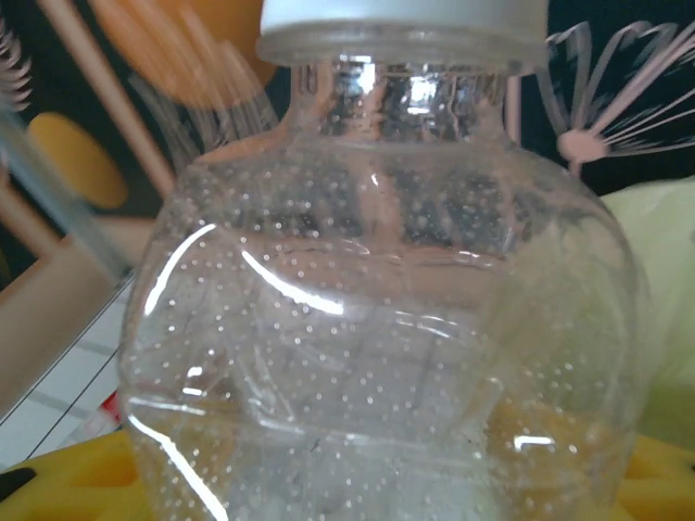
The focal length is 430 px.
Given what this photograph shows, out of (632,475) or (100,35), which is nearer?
(632,475)

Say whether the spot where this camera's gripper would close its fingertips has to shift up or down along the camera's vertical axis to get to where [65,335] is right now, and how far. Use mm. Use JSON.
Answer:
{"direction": "down", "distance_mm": 92}

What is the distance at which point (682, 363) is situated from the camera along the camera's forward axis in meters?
0.33

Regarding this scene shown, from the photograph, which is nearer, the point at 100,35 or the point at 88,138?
the point at 100,35

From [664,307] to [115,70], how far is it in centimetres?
63.2

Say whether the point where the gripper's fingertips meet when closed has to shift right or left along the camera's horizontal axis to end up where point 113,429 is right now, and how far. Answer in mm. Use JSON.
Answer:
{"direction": "left", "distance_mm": 293}

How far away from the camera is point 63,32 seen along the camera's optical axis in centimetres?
51.7

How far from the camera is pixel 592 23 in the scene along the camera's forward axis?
33.0cm

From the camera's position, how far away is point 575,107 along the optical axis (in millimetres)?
378

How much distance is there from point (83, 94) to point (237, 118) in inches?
9.59

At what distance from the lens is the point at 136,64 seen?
0.51 meters

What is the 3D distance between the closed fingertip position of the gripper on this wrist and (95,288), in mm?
918

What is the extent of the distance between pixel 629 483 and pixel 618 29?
0.38m

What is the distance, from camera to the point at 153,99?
1.784 ft

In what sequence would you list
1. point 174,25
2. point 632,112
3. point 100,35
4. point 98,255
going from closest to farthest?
1. point 632,112
2. point 174,25
3. point 100,35
4. point 98,255

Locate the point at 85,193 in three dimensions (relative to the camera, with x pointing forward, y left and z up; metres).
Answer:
(0.762, 0.470, 0.128)

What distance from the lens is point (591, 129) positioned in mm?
387

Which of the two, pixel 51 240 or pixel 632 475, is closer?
pixel 632 475

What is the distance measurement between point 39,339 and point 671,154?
3.115 ft

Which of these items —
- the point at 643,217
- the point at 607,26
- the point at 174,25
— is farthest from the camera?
the point at 174,25

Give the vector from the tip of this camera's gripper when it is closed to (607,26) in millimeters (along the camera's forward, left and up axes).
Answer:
(235, -199, 219)

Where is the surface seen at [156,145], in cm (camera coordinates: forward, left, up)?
(60.6, 27.0, 16.9)

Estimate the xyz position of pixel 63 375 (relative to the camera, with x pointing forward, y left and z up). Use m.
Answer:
(0.691, 0.462, -0.179)

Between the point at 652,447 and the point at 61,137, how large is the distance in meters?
0.82

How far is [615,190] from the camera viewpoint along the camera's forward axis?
41.9 cm

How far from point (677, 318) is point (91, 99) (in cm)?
70.8

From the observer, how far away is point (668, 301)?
0.32 m
